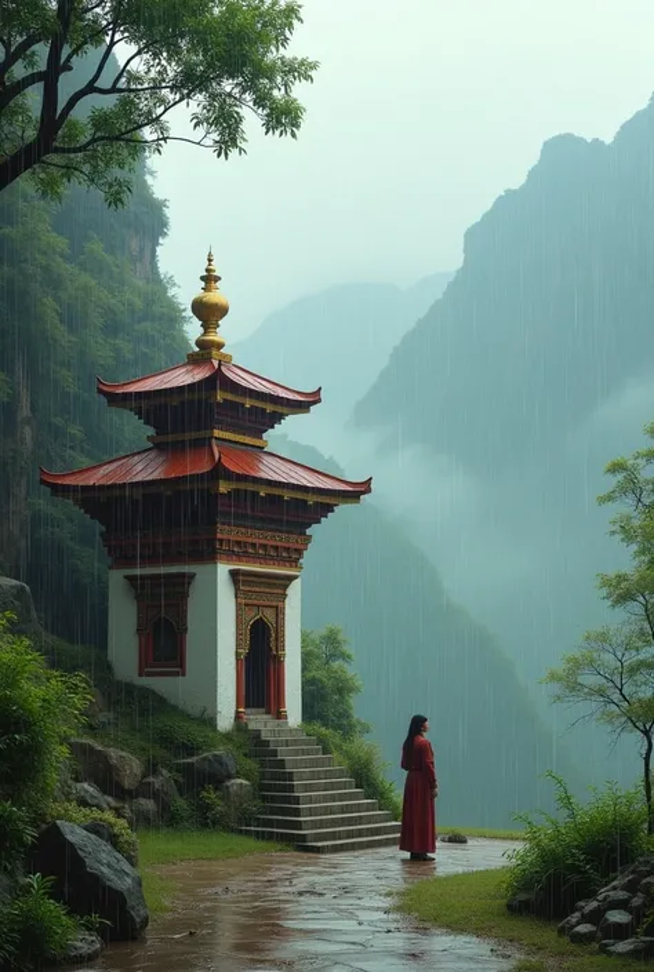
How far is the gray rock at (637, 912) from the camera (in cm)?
812.5
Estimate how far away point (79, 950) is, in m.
7.91
